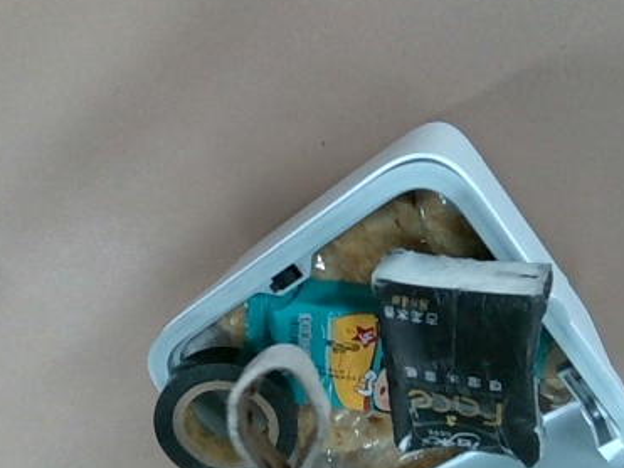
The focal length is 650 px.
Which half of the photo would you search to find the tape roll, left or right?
left

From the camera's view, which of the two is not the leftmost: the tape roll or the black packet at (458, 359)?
the black packet

